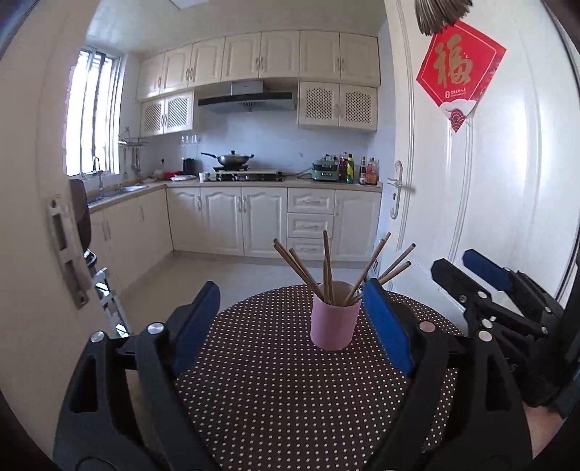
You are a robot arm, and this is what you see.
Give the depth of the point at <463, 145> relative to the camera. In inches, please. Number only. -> 17.6
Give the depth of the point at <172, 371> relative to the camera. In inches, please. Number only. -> 2.5
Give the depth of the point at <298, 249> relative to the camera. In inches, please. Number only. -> 77.5
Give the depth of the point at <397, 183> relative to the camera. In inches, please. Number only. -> 31.8
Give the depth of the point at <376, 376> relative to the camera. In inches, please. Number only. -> 11.0
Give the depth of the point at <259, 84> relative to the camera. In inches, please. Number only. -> 67.4
